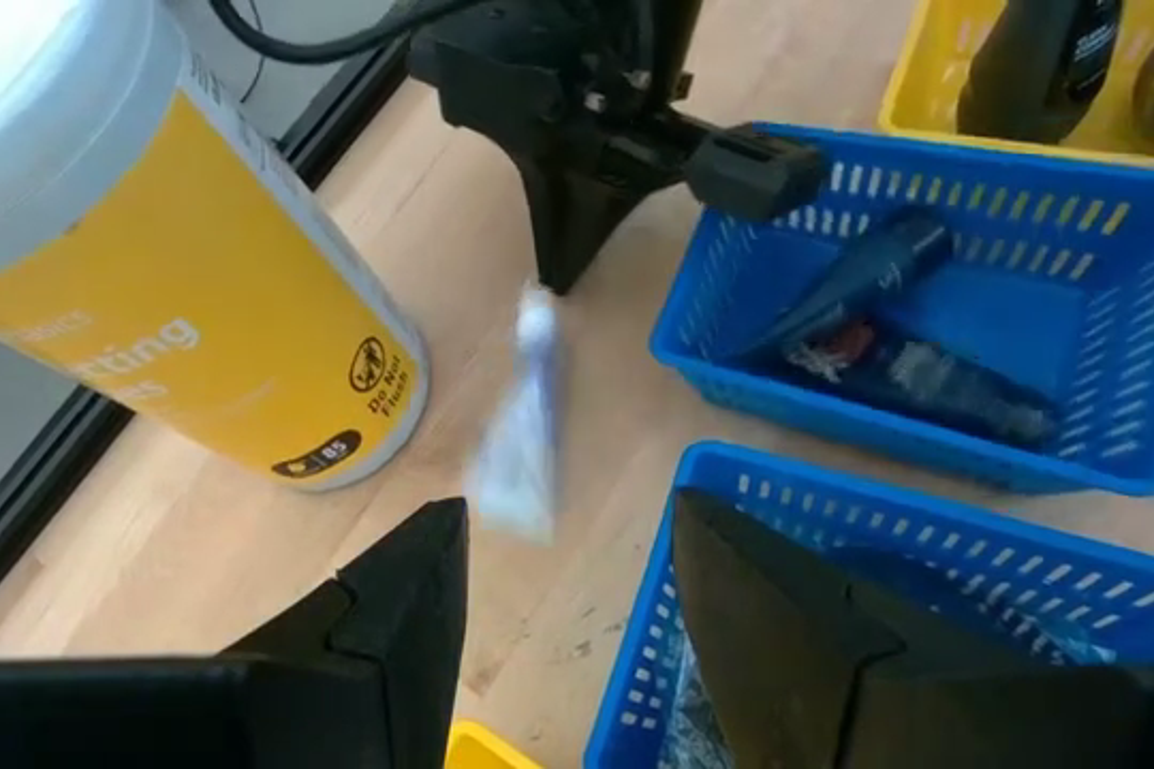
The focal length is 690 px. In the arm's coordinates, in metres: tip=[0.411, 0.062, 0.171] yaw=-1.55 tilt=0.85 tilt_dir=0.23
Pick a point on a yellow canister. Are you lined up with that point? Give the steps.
Yellow canister: at (52, 184)
Where the gripper would land if lowered straight down: (626, 624)
Error right in the picture ≈ -0.113 m
Error up in the picture ≈ 0.082 m
Picture right, in the arm's axes = (cos(yaw), sin(yaw)) = (cos(-1.55), sin(-1.55)) = (0.021, -1.000)
Picture up, in the arm's axes = (-sin(yaw), cos(yaw)) = (1.000, 0.021)
Move = error right × picture right + error up × picture up = -0.113 × (0.021, -1.000) + 0.082 × (1.000, 0.021) = (0.080, 0.115) m
New position = tip + move = (0.411, 0.062) + (0.080, 0.115) = (0.491, 0.177) m
Length of the move = √(0.080² + 0.115²) = 0.140 m
Lined up (within 0.02 m)? 0.140 ≥ 0.02, so no
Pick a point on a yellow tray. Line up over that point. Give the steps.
Yellow tray: at (954, 43)
Where the gripper would land if lowered straight down: (626, 624)
Error right in the picture ≈ 0.158 m
Error up in the picture ≈ 0.230 m
Picture right, in the arm's axes = (cos(yaw), sin(yaw)) = (cos(-1.55), sin(-1.55)) = (0.021, -1.000)
Picture up, in the arm's axes = (-sin(yaw), cos(yaw)) = (1.000, 0.021)
Move = error right × picture right + error up × picture up = 0.158 × (0.021, -1.000) + 0.230 × (1.000, 0.021) = (0.233, -0.153) m
New position = tip + move = (0.411, 0.062) + (0.233, -0.153) = (0.644, -0.091) m
Length of the move = √(0.233² + (-0.153)²) = 0.279 m
Lined up already (within 0.02 m)? 0.279 ≥ 0.02, so no
